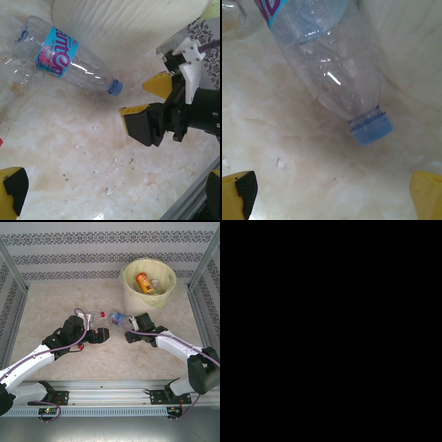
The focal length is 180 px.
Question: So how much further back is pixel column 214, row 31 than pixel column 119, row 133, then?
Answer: approx. 0.231 metres

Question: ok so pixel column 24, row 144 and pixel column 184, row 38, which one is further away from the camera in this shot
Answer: pixel column 24, row 144

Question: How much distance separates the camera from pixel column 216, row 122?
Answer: approx. 0.215 metres

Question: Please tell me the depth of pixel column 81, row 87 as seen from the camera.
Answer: approx. 0.357 metres

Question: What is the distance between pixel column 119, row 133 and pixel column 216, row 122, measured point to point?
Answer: approx. 0.194 metres

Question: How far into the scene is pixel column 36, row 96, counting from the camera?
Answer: approx. 0.301 metres

